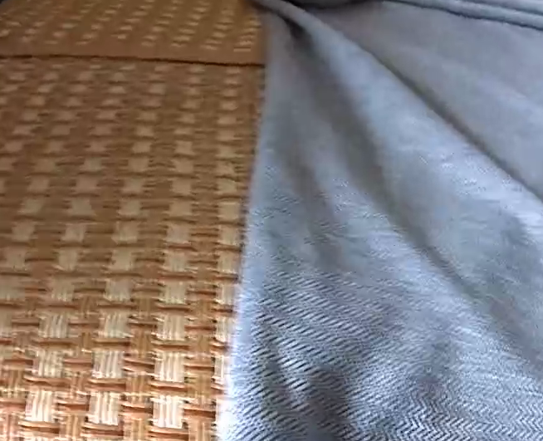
point (194, 268) distance from viewpoint (cm) ... 23
nearer the camera, point (168, 31) or point (388, 257) ... point (388, 257)
point (118, 51) z distance from camera (cm) ... 37
point (402, 291) depth value (cm) ... 21
viewer distance to point (119, 325) (cm) ... 21
distance camera to point (462, 202) (cm) ... 26
point (118, 51) to point (402, 291) dist (cm) ... 25
